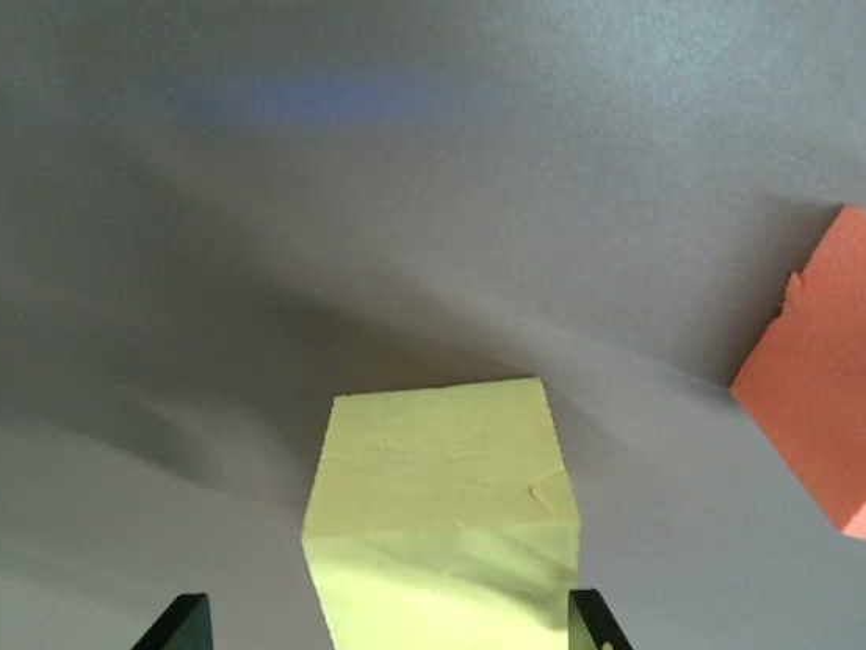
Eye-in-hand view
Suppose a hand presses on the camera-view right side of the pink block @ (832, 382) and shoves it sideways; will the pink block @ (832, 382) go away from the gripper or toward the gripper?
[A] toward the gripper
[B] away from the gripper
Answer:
[A]
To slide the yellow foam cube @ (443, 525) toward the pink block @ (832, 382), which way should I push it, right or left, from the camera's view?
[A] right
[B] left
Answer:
[A]
